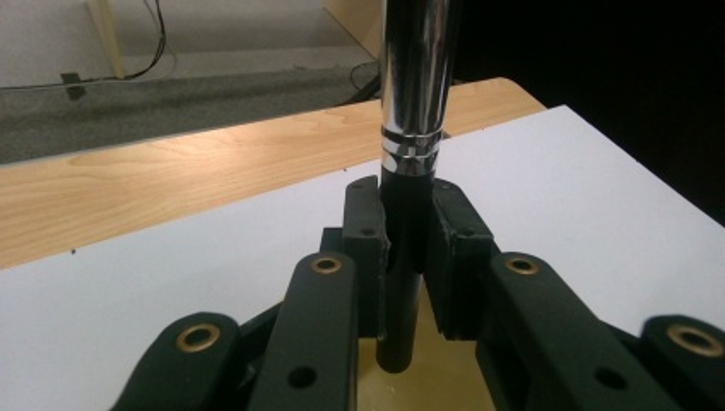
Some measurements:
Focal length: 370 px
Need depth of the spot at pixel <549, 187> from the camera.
Approx. 0.408 m.
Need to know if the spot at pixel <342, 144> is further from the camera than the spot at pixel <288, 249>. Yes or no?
Yes.
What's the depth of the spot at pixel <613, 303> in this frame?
Approx. 0.320 m.
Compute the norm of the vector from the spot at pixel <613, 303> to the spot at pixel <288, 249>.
Approx. 0.281 m.
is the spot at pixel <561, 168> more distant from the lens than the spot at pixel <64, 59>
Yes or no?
No.
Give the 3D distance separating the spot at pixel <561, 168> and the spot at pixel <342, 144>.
Approx. 0.262 m.
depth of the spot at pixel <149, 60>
Approx. 1.540 m.
